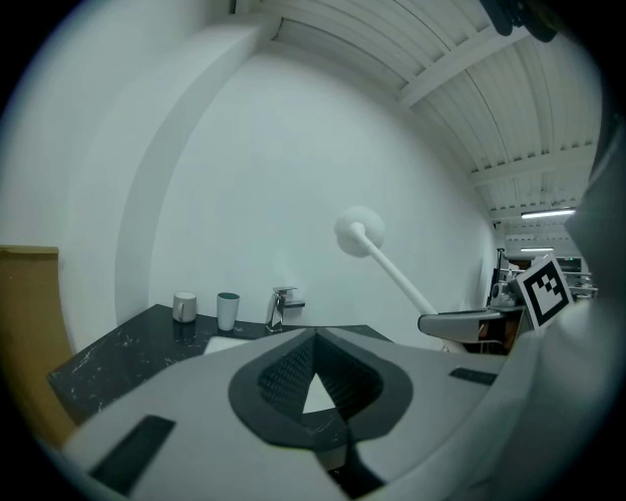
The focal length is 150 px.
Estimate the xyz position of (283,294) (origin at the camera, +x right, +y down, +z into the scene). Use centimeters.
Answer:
(-12.0, 17.9, 59.3)

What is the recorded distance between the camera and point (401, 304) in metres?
0.892

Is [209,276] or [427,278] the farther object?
[427,278]

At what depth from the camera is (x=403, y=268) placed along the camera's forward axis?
89.3cm

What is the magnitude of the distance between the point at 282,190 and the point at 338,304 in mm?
622

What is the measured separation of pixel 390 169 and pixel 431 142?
79.6cm

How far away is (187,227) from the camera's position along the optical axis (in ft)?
1.718

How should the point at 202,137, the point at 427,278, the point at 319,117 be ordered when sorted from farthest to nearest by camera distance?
the point at 427,278 → the point at 319,117 → the point at 202,137

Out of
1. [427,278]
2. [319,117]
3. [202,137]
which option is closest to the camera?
[202,137]

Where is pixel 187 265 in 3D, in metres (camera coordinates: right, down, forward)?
(-0.527, 0.061, 0.530)

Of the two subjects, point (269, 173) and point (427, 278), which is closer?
point (269, 173)

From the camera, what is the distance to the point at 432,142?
1.015 m

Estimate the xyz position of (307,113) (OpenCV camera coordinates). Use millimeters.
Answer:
(-34, -748, 666)

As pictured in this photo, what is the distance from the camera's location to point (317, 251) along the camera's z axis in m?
0.709

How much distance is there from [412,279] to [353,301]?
1.654ft

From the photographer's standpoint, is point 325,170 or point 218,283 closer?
point 218,283

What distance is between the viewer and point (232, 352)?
2.49 inches

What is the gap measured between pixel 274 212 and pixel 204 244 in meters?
0.328

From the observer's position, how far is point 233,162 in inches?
22.43

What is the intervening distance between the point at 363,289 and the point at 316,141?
83.3 cm

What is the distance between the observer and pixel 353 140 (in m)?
0.755

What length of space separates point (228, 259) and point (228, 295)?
0.488 ft

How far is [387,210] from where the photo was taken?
838 millimetres
